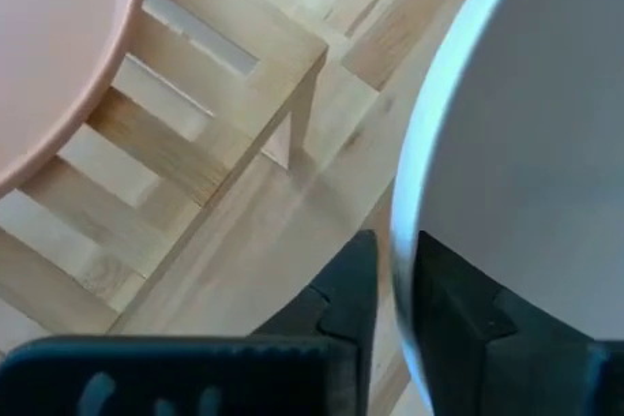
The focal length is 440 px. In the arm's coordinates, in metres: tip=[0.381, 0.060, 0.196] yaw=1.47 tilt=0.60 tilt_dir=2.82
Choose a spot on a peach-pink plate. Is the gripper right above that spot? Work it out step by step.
Peach-pink plate: at (12, 62)
Where the gripper would land: (369, 259)
Error right in the picture ≈ -0.114 m
Error up in the picture ≈ 0.059 m
Picture right, in the arm's axes = (cos(yaw), sin(yaw)) = (cos(1.47), sin(1.47)) = (0.101, 0.995)
Picture up, in the arm's axes = (-sin(yaw), cos(yaw)) = (-0.995, 0.101)
Move = error right × picture right + error up × picture up = -0.114 × (0.101, 0.995) + 0.059 × (-0.995, 0.101) = (-0.070, -0.107) m
Target = tip + move = (0.381, 0.060) + (-0.070, -0.107) = (0.311, -0.047) m
Distance to move = √((-0.070)² + (-0.107)²) = 0.128 m
Lined up (within 0.02 m)? 0.128 ≥ 0.02, so no
